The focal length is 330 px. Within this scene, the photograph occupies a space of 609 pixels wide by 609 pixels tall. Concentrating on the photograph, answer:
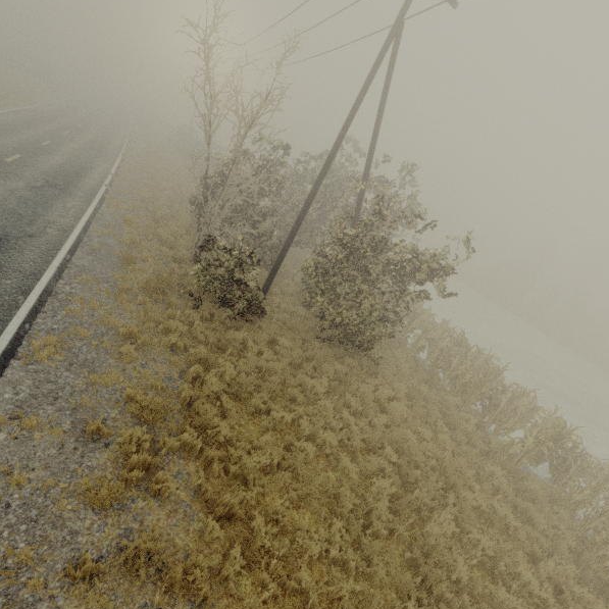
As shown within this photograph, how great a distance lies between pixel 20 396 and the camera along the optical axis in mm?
5936

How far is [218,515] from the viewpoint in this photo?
17.8 feet

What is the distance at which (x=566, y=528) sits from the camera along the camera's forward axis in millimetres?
8734

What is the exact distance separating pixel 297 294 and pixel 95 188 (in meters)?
11.7

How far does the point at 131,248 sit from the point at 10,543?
10.5 meters

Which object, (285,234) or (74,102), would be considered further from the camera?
(74,102)

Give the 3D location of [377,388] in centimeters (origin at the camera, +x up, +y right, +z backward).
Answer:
(-285, 251, -1107)

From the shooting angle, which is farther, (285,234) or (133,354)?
(285,234)

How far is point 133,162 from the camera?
26310 millimetres

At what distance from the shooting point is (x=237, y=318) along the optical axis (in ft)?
35.6

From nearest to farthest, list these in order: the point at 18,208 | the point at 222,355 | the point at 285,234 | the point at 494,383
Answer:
the point at 222,355
the point at 18,208
the point at 494,383
the point at 285,234

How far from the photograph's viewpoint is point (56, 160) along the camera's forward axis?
17.8 m

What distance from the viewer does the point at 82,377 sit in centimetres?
680

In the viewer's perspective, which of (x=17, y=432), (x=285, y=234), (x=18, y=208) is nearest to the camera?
(x=17, y=432)

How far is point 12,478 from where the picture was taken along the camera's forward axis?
4747 millimetres

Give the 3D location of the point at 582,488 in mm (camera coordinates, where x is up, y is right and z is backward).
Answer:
(-5296, 8036, -9290)

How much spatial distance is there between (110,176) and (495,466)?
23.5 metres

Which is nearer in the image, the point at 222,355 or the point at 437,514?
the point at 437,514

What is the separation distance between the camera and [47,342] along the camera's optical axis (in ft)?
23.5

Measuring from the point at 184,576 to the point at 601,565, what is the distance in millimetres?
9451
